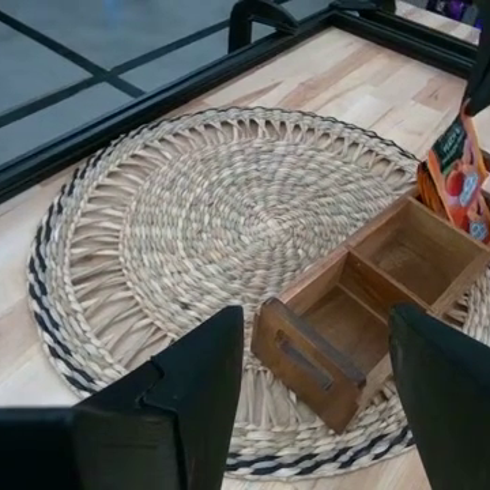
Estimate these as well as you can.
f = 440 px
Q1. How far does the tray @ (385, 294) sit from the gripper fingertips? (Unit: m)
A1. 0.194 meters.

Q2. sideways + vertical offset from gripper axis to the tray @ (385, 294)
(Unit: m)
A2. Right 0.060 meters, down 0.073 meters.

